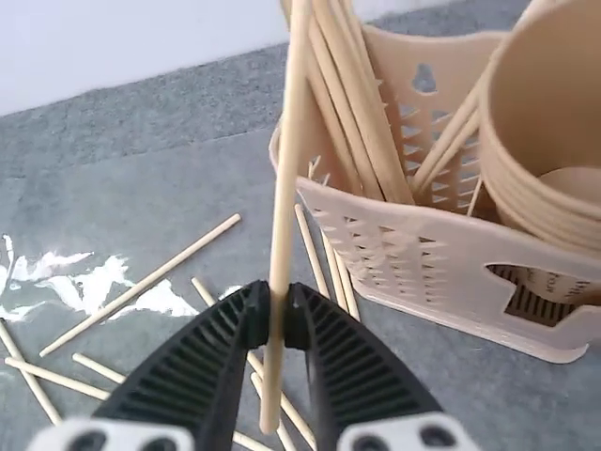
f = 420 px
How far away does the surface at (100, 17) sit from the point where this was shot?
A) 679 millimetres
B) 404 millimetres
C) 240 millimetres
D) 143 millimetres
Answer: B
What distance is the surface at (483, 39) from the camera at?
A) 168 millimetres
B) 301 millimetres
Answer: A
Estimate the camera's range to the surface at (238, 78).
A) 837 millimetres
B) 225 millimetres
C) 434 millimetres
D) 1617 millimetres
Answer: C
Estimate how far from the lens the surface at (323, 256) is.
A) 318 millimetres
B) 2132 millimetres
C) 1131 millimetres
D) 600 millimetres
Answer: A
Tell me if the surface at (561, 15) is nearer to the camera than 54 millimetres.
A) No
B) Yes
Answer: A
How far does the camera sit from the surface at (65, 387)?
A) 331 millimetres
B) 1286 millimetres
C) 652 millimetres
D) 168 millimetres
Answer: A
